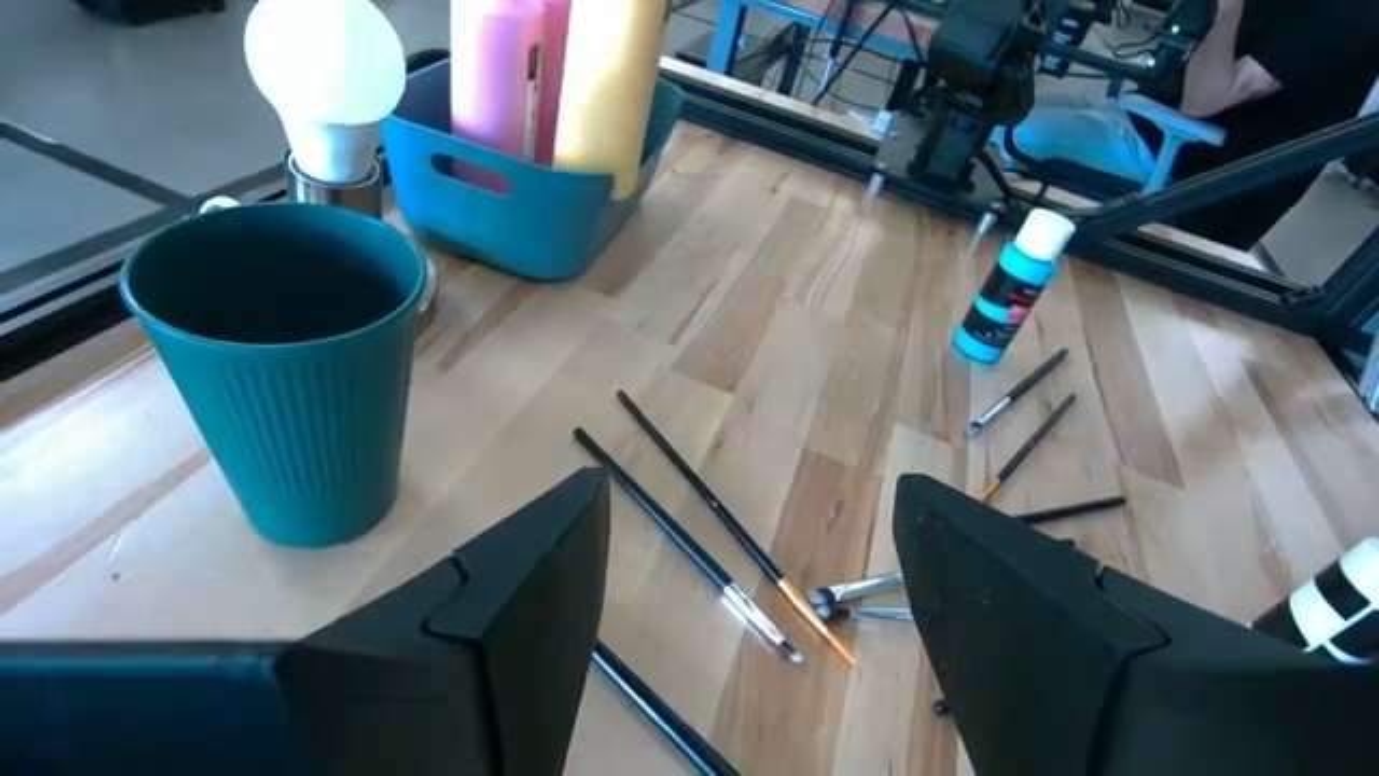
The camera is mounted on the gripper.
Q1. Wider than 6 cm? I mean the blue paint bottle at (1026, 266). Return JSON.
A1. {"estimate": false}

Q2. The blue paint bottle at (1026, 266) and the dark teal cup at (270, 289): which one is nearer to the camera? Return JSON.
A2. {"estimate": "dark teal cup"}

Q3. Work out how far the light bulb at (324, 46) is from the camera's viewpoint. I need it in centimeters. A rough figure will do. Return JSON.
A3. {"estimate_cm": 27}

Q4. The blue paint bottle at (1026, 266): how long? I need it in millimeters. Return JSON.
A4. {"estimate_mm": 102}

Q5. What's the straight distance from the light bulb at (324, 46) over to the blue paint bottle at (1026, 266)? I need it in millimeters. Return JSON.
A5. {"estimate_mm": 382}

